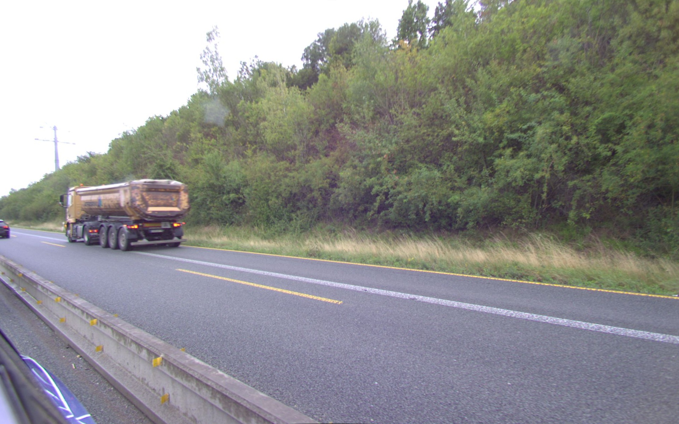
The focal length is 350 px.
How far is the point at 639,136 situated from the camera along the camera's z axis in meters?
8.38

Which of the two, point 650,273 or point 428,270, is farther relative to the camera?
point 428,270

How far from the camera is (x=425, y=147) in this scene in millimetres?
15289

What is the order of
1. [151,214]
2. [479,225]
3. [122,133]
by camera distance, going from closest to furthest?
[479,225] < [151,214] < [122,133]

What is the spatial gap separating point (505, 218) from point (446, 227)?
2.03 metres

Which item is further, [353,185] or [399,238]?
[353,185]

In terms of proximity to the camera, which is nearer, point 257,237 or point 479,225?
point 479,225

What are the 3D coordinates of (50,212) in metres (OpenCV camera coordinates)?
(-44.20, 0.22, 54.97)

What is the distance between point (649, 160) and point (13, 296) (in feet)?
46.1

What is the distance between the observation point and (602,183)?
949cm

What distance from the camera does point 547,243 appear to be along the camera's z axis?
10.3 m

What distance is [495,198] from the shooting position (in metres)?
11.4

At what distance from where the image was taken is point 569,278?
7.33 metres

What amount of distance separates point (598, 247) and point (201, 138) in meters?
31.9

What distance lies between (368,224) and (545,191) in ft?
22.1

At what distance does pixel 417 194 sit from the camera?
11982mm

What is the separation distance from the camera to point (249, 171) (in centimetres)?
2143

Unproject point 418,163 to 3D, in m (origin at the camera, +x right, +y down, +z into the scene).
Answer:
(3.41, -1.86, 14.38)

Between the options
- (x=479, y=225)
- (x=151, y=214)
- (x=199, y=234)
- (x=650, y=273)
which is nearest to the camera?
(x=650, y=273)

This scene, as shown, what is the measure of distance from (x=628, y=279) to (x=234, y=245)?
45.2 ft

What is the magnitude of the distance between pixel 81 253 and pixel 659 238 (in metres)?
19.9

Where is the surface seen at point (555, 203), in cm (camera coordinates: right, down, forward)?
(653, -20, 1044)

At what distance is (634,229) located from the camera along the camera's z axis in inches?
376
